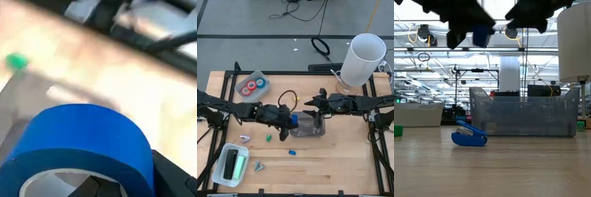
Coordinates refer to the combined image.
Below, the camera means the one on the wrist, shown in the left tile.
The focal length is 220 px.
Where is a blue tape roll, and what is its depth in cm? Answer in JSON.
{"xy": [78, 153], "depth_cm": 7.0}
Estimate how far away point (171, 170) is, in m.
0.080
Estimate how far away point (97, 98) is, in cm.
29.3
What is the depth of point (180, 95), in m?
0.501
